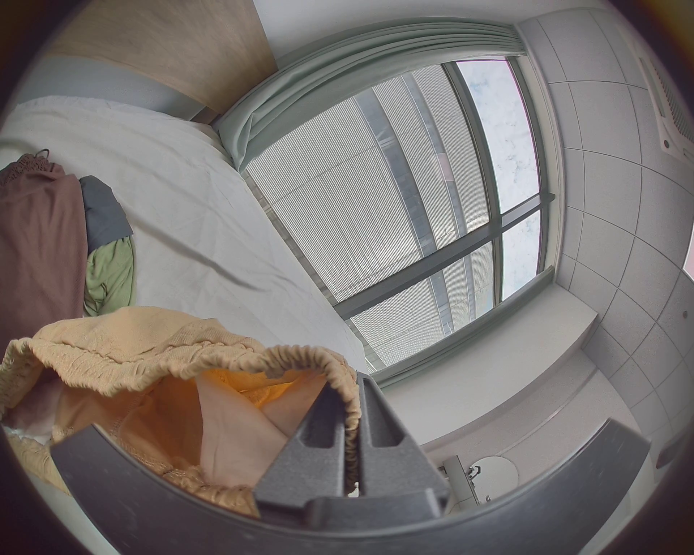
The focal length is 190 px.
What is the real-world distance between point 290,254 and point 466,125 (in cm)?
157.5

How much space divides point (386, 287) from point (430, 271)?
381mm

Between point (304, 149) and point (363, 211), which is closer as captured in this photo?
point (304, 149)

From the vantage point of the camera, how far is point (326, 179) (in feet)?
3.478

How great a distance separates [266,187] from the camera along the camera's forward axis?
100.6 centimetres

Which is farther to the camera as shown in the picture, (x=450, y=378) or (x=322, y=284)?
(x=450, y=378)

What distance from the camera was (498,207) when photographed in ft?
4.283

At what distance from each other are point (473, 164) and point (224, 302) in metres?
1.775

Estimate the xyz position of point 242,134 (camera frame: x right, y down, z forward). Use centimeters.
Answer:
(-52.3, -72.2, 72.5)

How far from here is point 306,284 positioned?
1108 mm

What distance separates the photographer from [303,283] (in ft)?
3.514

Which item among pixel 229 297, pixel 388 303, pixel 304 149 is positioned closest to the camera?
pixel 229 297

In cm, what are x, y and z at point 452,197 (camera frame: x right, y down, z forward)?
(82.4, -62.7, 126.2)

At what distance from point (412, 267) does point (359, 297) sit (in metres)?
0.501

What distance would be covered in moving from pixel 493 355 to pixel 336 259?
1915mm

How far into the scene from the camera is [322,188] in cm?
108.3

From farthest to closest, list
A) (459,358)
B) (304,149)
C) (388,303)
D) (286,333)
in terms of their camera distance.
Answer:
1. (459,358)
2. (388,303)
3. (304,149)
4. (286,333)

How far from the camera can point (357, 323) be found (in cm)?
157.4

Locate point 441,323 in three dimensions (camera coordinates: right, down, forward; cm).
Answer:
(97.6, 46.4, 176.7)

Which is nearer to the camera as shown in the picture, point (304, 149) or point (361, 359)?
point (304, 149)

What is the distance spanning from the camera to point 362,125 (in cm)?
91.9

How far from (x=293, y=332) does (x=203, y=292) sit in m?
0.388

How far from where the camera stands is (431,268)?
140.6cm
